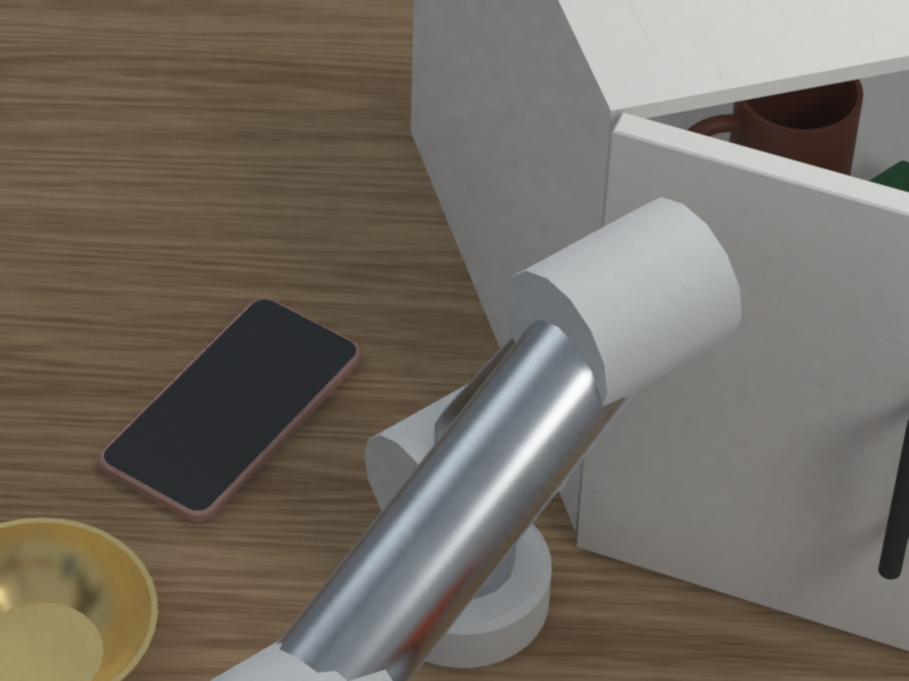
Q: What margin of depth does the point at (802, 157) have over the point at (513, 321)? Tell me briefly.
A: 0.38 metres, approximately.
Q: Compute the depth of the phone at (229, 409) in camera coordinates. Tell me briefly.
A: Depth: 1.66 metres.
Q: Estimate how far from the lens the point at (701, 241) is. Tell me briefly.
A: 1.30 metres, roughly.
